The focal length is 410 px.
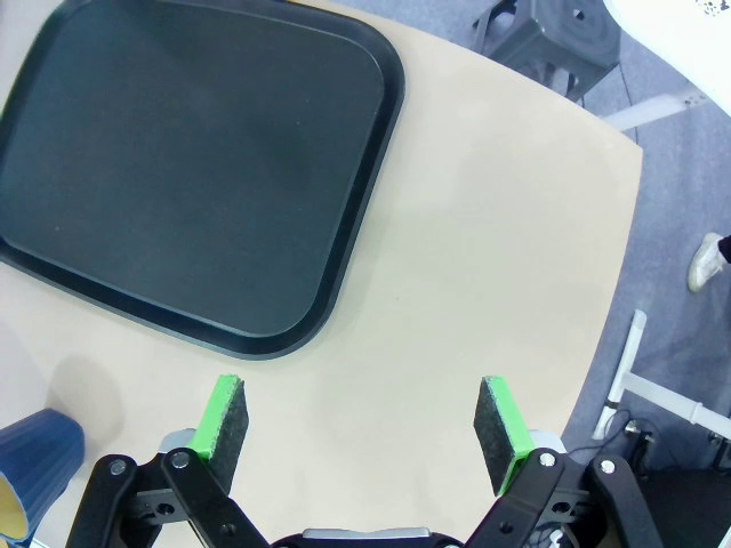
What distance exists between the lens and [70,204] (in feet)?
0.884

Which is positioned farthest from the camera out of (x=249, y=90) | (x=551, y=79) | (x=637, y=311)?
(x=637, y=311)

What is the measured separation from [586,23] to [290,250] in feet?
3.302

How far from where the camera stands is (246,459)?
307mm

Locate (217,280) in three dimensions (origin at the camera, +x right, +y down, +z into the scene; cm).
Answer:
(-10.9, -0.1, 28.9)

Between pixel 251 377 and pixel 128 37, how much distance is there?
0.303 meters

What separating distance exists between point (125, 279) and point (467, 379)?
0.927ft

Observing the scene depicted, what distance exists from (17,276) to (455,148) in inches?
15.41

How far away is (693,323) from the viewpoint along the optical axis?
134.4 centimetres

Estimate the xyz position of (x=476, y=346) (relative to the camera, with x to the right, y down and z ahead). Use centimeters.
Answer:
(8.8, 5.1, 32.0)

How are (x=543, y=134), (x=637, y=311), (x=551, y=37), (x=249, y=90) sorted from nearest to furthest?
(x=249, y=90), (x=543, y=134), (x=551, y=37), (x=637, y=311)

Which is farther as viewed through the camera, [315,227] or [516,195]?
[516,195]

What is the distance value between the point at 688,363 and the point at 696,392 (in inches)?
7.28

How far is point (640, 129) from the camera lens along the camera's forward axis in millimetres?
1242

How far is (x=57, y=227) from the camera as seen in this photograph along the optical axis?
10.61 inches

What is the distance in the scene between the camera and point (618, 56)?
2.628 ft

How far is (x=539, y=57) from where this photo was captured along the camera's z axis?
0.881 meters

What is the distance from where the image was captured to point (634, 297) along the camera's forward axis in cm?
128.7

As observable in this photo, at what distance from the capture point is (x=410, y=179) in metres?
0.303

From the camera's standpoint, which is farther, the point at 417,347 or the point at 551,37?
the point at 551,37

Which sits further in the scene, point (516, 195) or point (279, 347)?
point (516, 195)

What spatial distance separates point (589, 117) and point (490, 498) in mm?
364

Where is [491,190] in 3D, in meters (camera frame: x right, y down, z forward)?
(0.099, -0.073, 0.311)
